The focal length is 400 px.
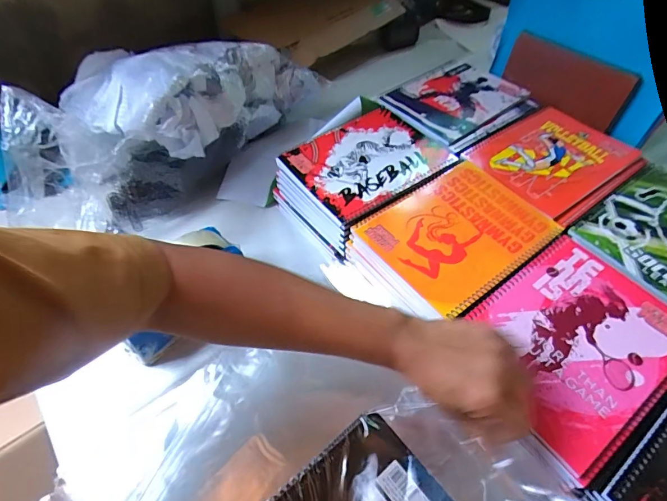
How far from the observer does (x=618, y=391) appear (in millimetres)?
343

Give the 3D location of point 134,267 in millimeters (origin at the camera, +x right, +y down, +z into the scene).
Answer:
(-134, 11, 265)

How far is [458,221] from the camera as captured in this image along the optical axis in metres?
0.462

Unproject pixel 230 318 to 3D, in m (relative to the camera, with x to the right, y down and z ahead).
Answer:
(-0.077, 0.051, 0.296)

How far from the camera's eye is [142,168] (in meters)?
0.525

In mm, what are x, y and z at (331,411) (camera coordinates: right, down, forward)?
(-2, 177, 435)

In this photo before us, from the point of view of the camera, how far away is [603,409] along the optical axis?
0.334m

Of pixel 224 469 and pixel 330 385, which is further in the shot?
pixel 330 385

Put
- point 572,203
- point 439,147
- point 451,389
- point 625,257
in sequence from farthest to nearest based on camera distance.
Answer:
point 439,147
point 572,203
point 625,257
point 451,389

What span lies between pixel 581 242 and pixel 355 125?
0.327 meters

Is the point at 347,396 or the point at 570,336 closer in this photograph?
the point at 570,336

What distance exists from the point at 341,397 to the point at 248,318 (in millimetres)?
198

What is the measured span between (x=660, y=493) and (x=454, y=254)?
0.828 ft

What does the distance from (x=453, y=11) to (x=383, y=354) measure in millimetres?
1029

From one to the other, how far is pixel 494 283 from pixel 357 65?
2.105 ft

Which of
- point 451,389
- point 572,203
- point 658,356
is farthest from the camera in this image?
point 572,203

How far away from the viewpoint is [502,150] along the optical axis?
54.2 cm

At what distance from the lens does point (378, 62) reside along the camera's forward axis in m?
0.880

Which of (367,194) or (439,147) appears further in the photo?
(439,147)

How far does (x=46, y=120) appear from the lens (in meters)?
0.422

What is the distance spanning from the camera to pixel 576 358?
0.362m

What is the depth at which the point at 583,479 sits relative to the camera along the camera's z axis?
0.309 meters

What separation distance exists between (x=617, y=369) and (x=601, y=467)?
0.087 meters
